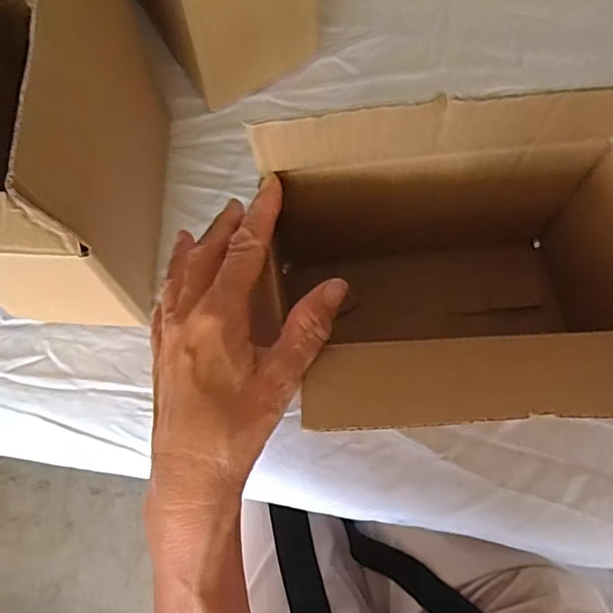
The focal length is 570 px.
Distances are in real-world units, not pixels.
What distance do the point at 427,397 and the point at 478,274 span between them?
0.536 ft

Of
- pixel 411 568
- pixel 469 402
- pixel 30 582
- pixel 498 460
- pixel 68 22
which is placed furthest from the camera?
pixel 30 582

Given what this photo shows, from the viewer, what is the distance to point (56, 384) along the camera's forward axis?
0.390 m

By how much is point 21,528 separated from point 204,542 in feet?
2.984

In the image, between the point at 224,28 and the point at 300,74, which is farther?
the point at 300,74

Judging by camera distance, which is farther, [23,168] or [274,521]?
[274,521]

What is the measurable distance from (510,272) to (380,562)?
268mm

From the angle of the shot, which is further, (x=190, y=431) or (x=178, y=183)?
(x=178, y=183)

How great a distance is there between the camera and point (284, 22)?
429 mm

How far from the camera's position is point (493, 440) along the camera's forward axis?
1.183 ft

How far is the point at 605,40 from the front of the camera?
1.537 feet

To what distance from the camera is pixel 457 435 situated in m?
0.364

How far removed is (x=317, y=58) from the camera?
0.484m

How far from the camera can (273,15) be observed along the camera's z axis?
0.418 m

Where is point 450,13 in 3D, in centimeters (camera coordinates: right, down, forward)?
(11.1, -22.4, 48.6)

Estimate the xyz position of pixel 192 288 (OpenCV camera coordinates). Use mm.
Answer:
(-56, -8, 280)

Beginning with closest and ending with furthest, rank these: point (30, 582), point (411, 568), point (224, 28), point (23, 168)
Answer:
1. point (23, 168)
2. point (224, 28)
3. point (411, 568)
4. point (30, 582)

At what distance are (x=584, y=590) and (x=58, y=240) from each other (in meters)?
0.447

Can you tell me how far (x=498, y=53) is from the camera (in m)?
0.466

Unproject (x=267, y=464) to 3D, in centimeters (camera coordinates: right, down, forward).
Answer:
(-2.7, 10.8, 37.5)

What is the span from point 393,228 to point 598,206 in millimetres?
118

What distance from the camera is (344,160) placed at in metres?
0.290

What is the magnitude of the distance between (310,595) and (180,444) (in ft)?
0.897
